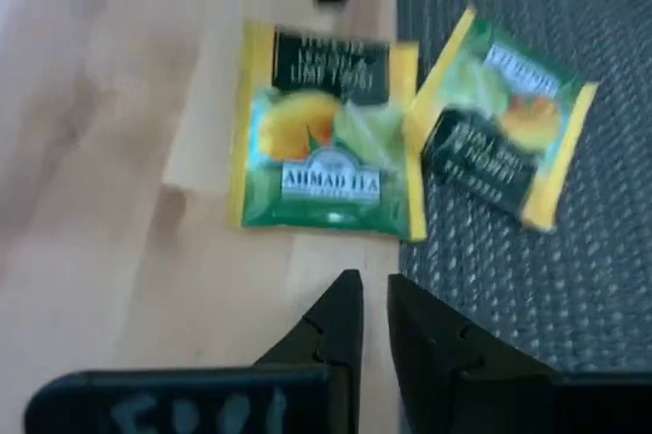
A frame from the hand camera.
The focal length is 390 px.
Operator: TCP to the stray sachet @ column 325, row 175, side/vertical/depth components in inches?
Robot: 0.6 inches to the left, 1.0 inches up, 1.2 inches forward
